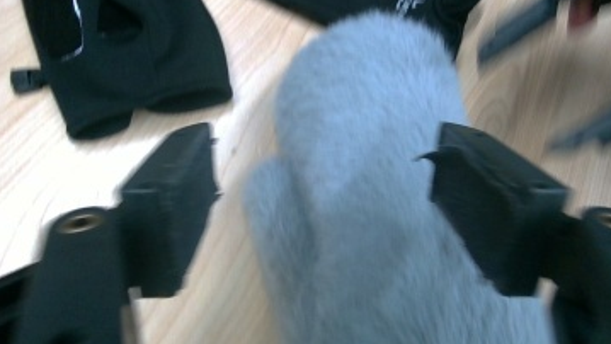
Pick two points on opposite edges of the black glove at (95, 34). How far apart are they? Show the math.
True size ≈ 9.2 cm
Edge pixels: (37, 50), (203, 5)
Size in pixels = √((203 - 37)² + (50 - 5)²) = 172 px
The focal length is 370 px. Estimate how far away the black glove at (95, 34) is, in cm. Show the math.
Depth = focal length × true size / size in pixels = 370 × 9.2 / 172 = 19.8 cm
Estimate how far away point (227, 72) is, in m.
0.204
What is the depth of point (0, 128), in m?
0.182
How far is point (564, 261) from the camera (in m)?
0.064
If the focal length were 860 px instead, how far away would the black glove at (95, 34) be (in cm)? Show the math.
Depth = focal length × true size / size in pixels = 860 × 9.2 / 172 = 46.0 cm
